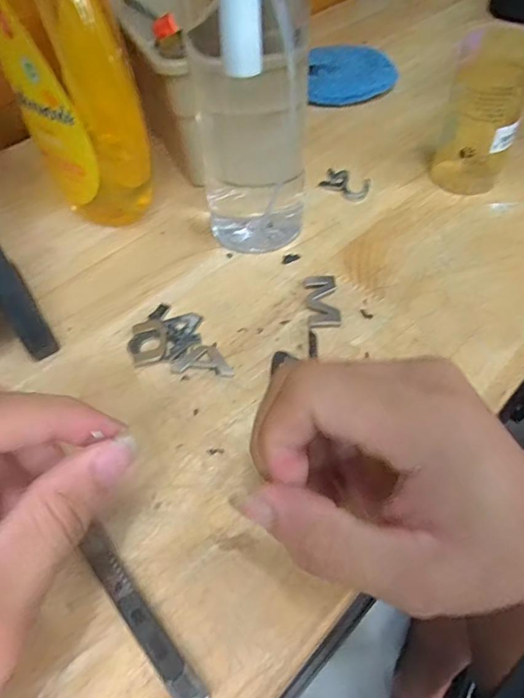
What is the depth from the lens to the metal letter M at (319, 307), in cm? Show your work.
Opposite edges: (318, 275), (325, 328)
Actual span across the line of sight ≈ 3.3 cm
Span in the image = √((325 - 318)² + (328 - 275)²) = 53 px
Focal length ≈ 490 px
Depth = focal length × actual span / span in the image = 490 × 3.3 / 53 = 30.5 cm
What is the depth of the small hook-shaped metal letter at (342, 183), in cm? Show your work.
Opposite edges: (325, 176), (369, 192)
Actual span across the line of sight ≈ 3.6 cm
Span in the image = √((369 - 325)² + (192 - 176)²) = 47 px
Depth = focal length × actual span / span in the image = 490 × 3.6 / 47 = 37.5 cm
